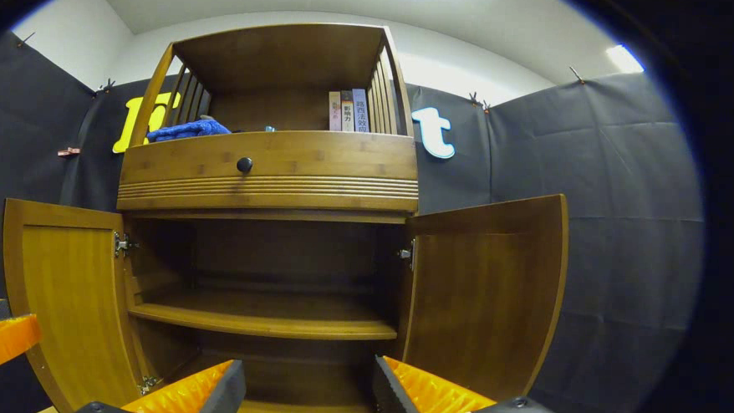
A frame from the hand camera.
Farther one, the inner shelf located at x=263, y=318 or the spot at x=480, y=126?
spot at x=480, y=126
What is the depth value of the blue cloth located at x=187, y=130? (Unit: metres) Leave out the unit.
0.418
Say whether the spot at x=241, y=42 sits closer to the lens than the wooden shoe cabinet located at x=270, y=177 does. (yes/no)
No.
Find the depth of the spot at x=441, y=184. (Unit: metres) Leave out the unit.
1.120
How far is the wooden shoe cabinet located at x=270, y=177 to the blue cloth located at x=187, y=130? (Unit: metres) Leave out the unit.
0.224
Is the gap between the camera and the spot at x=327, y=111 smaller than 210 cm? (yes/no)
Yes.
